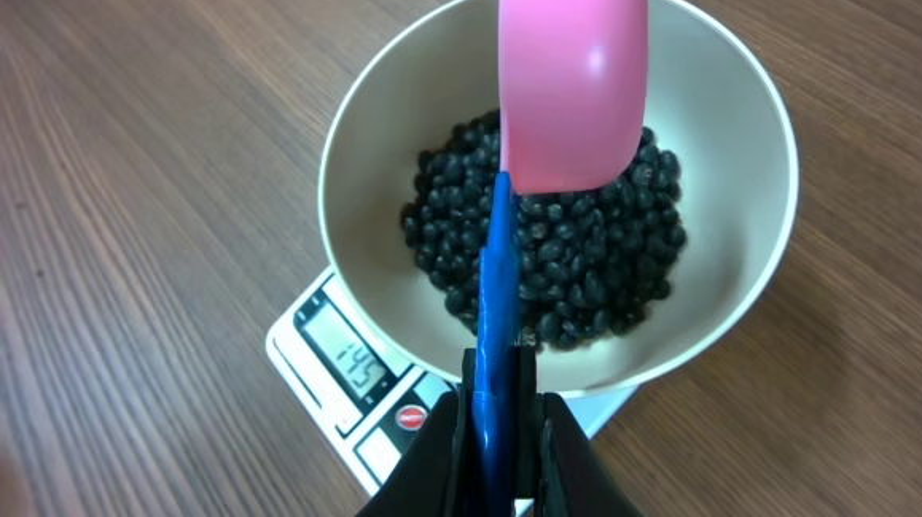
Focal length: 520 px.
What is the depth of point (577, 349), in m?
0.214
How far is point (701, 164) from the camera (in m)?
0.224
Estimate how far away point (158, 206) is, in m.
0.333
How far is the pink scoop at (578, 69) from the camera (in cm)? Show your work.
Real size ≈ 3.5 cm
Endpoints: (499, 69), (647, 69)
Size in pixels = 647 - 499 = 148 px
Distance from the camera = focal length · real size / size in pixels = 520 · 3.5 / 148 = 12.3 cm
